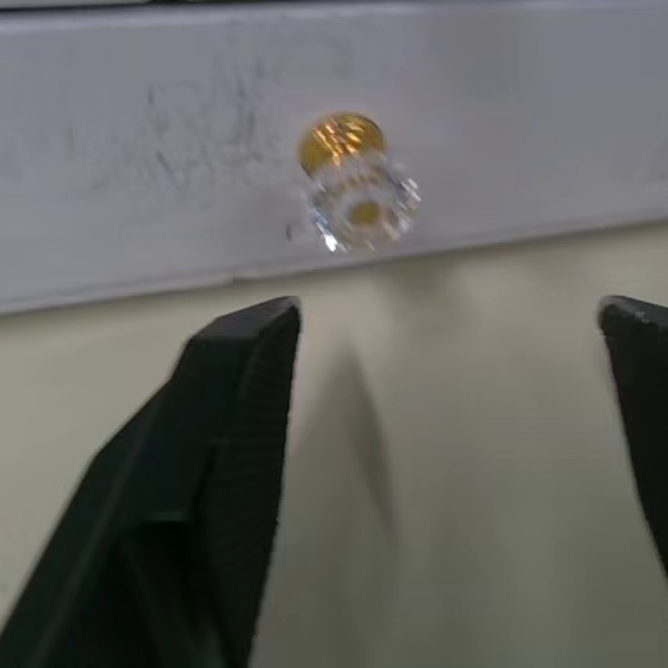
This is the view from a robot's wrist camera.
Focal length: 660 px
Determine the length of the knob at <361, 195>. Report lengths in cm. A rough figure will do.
About 2 cm
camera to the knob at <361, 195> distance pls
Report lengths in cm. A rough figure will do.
About 10 cm
